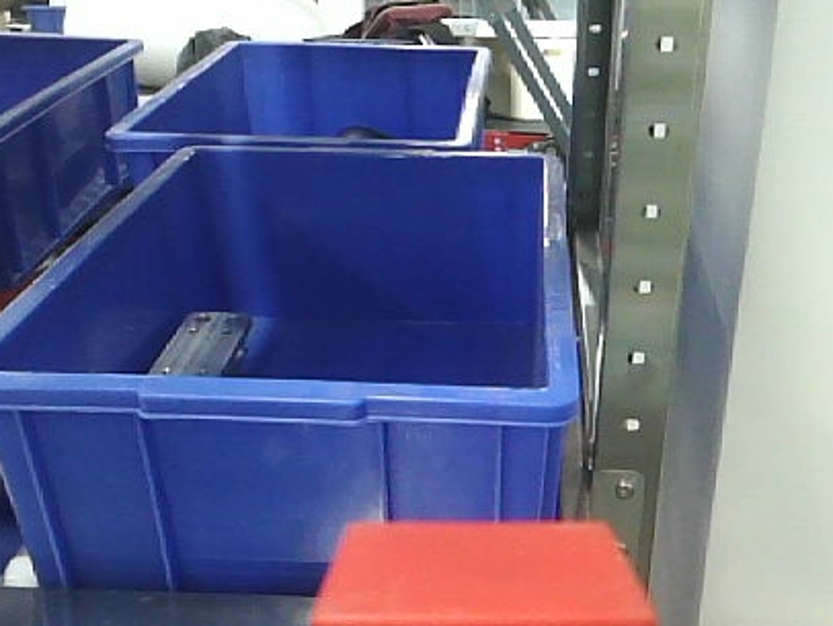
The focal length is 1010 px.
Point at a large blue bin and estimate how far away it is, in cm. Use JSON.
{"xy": [329, 93], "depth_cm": 129.0}
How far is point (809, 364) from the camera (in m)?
0.739
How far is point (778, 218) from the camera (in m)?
0.705
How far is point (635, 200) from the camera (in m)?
0.623
